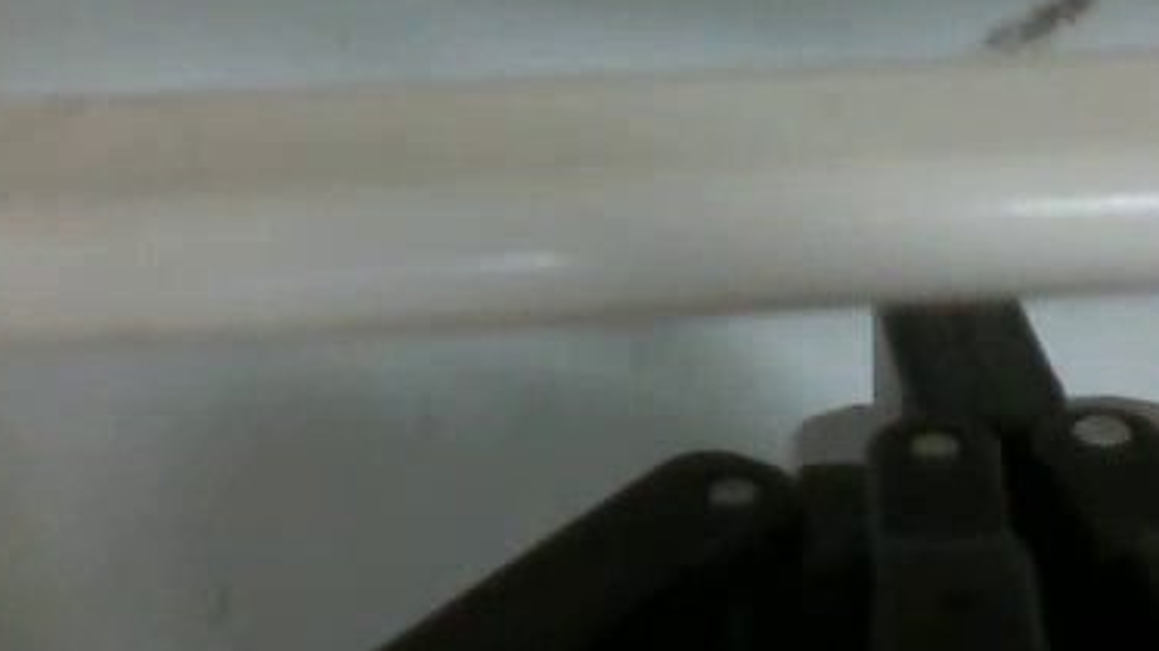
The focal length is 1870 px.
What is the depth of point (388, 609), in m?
0.257
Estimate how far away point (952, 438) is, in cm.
14.6
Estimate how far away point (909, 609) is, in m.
0.116
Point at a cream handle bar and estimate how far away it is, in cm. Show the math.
Position in the image: (596, 237)
Edges: (648, 80), (658, 312)
Size in the image = √((658 − 648)² + (312 − 80)²) = 232 px
Real size ≈ 1.7 cm
Depth = focal length × real size ÷ size in the image = 1870 × 1.7 ÷ 232 = 13.7 cm
